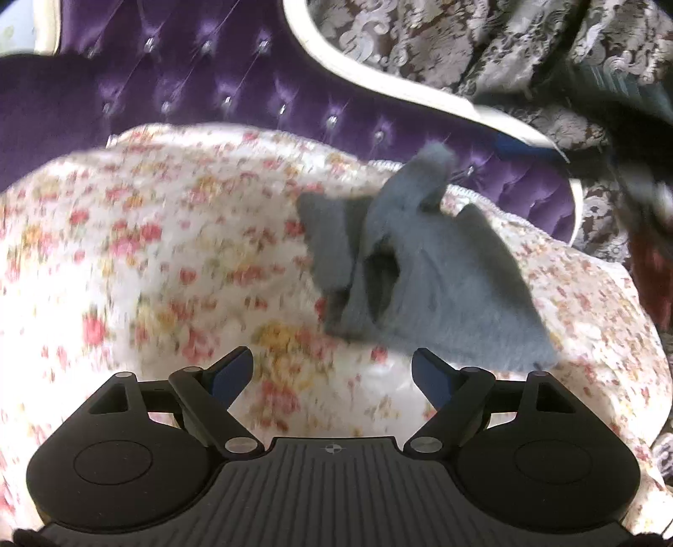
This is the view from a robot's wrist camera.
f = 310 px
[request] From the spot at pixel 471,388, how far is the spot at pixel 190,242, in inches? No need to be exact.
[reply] Close to 9 inches.
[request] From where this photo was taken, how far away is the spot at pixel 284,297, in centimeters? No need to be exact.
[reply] That's 22 centimeters.
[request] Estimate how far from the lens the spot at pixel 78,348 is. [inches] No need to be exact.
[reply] It's roughly 6 inches from the lens.
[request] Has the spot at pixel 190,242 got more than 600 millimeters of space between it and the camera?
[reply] Nope
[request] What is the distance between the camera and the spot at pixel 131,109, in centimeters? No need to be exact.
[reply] Its depth is about 37 centimeters.
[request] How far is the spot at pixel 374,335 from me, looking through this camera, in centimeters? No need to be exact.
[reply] About 22 centimeters.
